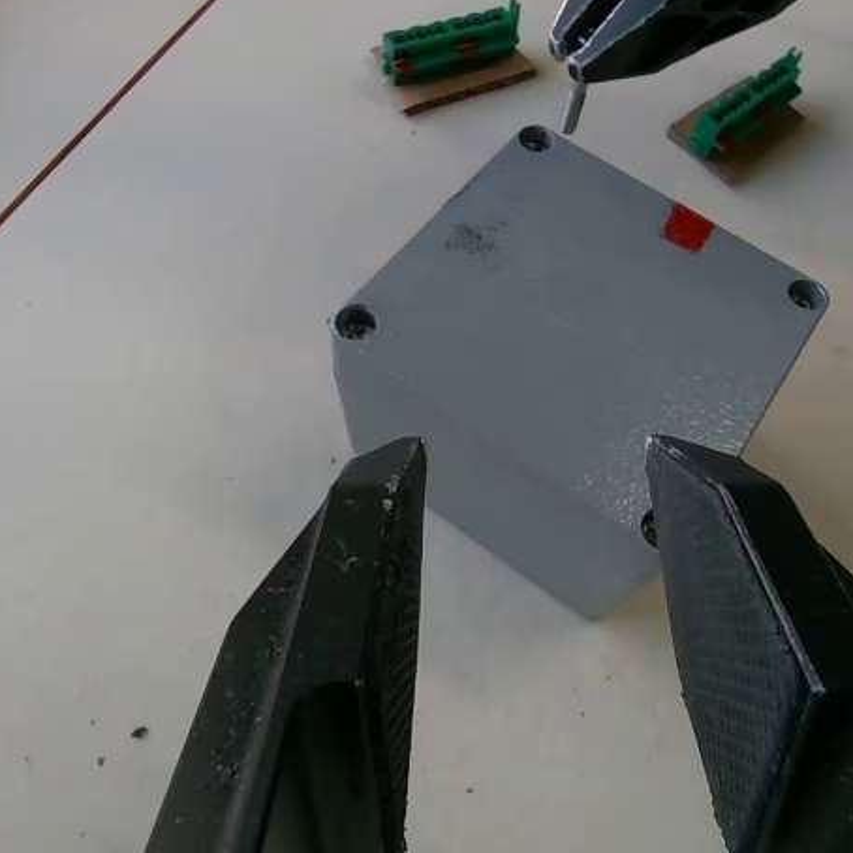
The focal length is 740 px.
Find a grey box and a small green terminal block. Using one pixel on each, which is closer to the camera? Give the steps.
Grey box: pixel (536, 335), depth ≈ 13.6 cm
Small green terminal block: pixel (449, 46), depth ≈ 23.0 cm
Comparison: 13.6 < 23.0
Closer to the camera: grey box
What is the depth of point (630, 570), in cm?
12.9
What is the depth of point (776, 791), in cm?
6.2
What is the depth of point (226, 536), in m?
0.161
